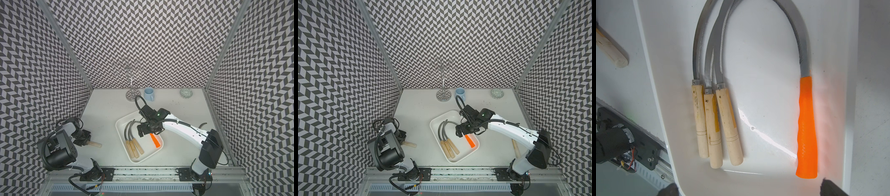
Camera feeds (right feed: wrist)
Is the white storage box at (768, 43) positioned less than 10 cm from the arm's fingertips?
No.
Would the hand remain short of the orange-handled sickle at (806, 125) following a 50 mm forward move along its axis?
Yes.
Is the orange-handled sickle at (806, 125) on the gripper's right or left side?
right
